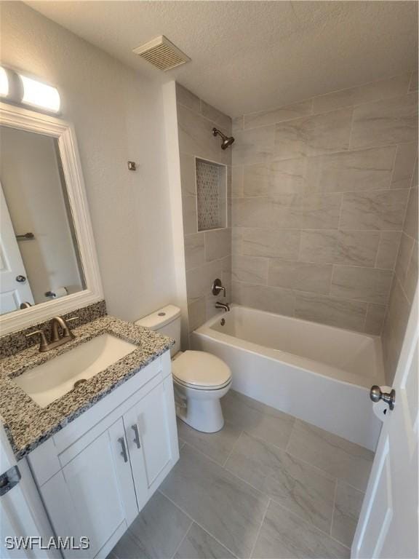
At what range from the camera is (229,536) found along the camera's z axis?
1127 millimetres

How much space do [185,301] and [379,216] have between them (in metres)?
1.64

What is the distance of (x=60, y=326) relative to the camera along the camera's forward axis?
118 cm

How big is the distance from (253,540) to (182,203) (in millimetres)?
1961

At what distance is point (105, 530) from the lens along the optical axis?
3.18 feet

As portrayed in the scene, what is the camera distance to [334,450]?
151 cm

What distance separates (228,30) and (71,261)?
4.56 feet

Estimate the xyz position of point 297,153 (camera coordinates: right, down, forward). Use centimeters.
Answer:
(73, -105, 197)

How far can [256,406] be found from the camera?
6.09 ft

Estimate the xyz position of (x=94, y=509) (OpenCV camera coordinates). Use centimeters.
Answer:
(-44, 89, 92)

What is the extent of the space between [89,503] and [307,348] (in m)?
1.97

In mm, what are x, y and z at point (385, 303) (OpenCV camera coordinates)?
(1412, 189, 1892)

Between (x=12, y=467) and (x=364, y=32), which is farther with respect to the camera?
(x=364, y=32)

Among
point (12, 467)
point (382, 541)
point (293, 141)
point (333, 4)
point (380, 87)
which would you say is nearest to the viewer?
point (12, 467)

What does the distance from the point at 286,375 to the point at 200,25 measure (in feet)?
6.78

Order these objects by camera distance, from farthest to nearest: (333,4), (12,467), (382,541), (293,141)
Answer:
(293,141) > (333,4) > (382,541) > (12,467)

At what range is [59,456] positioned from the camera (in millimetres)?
773

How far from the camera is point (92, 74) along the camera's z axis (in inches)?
48.3

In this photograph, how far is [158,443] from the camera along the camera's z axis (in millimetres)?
1213

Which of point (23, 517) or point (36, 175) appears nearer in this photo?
point (23, 517)

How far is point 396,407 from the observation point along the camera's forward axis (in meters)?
0.71

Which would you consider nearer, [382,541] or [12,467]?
[12,467]

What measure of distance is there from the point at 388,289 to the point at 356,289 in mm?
214
